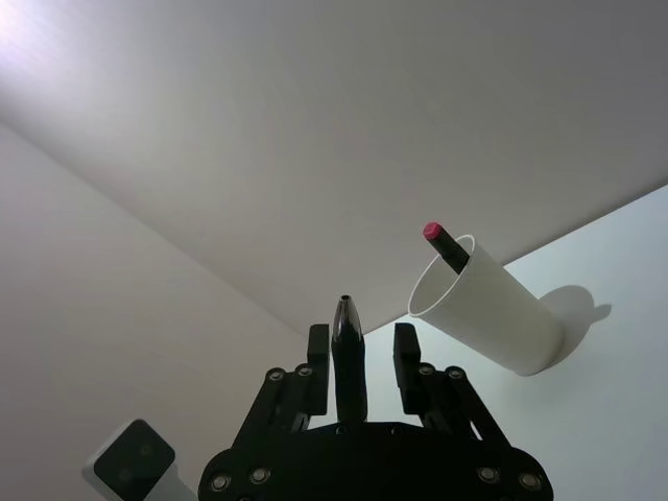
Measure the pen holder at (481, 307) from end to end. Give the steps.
Physical size ≈ 13.0 cm
Edge pixels: (430, 265), (540, 370)
Size in pixels = √((540 − 430)² + (370 − 265)²) = 152 px
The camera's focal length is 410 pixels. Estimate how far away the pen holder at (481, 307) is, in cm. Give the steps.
Distance = focal length × physical size ÷ size in pixels = 410 × 13.0 ÷ 152 = 35.1 cm
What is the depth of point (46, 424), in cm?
81.6
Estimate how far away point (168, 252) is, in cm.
105.2
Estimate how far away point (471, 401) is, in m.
0.140
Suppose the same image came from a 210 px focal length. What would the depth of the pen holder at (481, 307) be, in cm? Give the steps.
Distance = focal length × physical size ÷ size in pixels = 210 × 13.0 ÷ 152 = 18.0 cm
